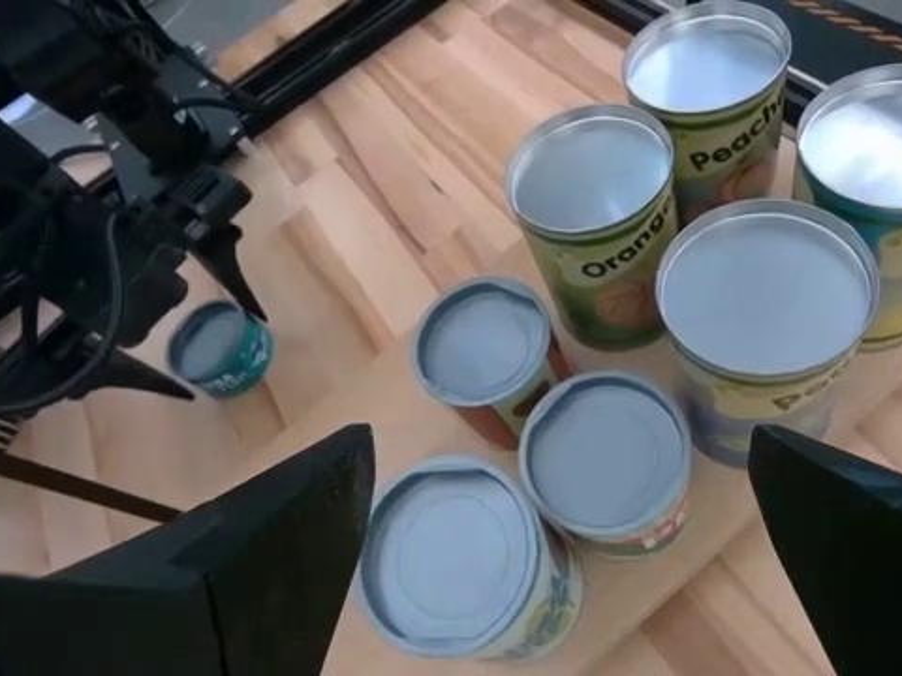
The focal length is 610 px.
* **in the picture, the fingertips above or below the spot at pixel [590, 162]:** below
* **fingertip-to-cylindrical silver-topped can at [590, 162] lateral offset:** 2.1 cm to the right
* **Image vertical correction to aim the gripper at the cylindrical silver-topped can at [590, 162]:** up
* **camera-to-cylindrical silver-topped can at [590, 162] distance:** 24.9 cm
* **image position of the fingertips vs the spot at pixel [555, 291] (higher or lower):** lower
